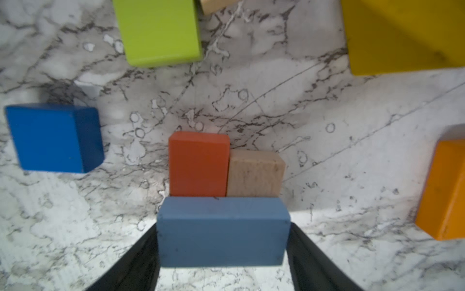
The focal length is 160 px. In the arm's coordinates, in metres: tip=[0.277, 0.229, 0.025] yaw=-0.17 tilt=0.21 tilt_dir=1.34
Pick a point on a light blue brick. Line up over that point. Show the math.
Light blue brick: at (223, 230)
Going straight down, the gripper lands at: (224, 232)
Offset right in the image: about -0.001 m
Offset up in the image: about 0.018 m
Image right, in the arm's axes = (cos(yaw), sin(yaw)) = (cos(-0.17), sin(-0.17)) = (0.986, -0.169)
Image up, in the arm's axes = (-sin(yaw), cos(yaw)) = (0.169, 0.986)
Move = offset right * image right + offset up * image up = -0.001 * (0.986, -0.169) + 0.018 * (0.169, 0.986) = (0.002, 0.018) m
New position = tip + move = (0.277, 0.229) + (0.002, 0.018) = (0.279, 0.247) m
Length of the move = sqrt(0.002^2 + 0.018^2) = 0.018 m
Lined up before the move (within 0.02 m)? 0.018 < 0.02, so yes
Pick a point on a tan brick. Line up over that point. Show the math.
Tan brick: at (256, 173)
Going straight down, the gripper lands at: (224, 232)
Offset right in the image: about 0.016 m
Offset up in the image: about 0.036 m
Image right, in the arm's axes = (cos(yaw), sin(yaw)) = (cos(-0.17), sin(-0.17)) = (0.986, -0.169)
Image up, in the arm's axes = (-sin(yaw), cos(yaw)) = (0.169, 0.986)
Move = offset right * image right + offset up * image up = 0.016 * (0.986, -0.169) + 0.036 * (0.169, 0.986) = (0.022, 0.033) m
New position = tip + move = (0.277, 0.229) + (0.022, 0.033) = (0.299, 0.262) m
Length of the move = sqrt(0.022^2 + 0.033^2) = 0.040 m
Lined up before the move (within 0.02 m)? 0.040 >= 0.02, so no
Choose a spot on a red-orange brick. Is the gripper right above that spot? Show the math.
Red-orange brick: at (199, 164)
Going straight down, the gripper lands at: (224, 232)
Offset right in the image: about -0.013 m
Offset up in the image: about 0.042 m
Image right, in the arm's axes = (cos(yaw), sin(yaw)) = (cos(-0.17), sin(-0.17)) = (0.986, -0.169)
Image up, in the arm's axes = (-sin(yaw), cos(yaw)) = (0.169, 0.986)
Move = offset right * image right + offset up * image up = -0.013 * (0.986, -0.169) + 0.042 * (0.169, 0.986) = (-0.006, 0.044) m
New position = tip + move = (0.277, 0.229) + (-0.006, 0.044) = (0.271, 0.273) m
Length of the move = sqrt((-0.006)^2 + 0.044^2) = 0.044 m
Lined up (within 0.02 m)? 0.044 >= 0.02, so no
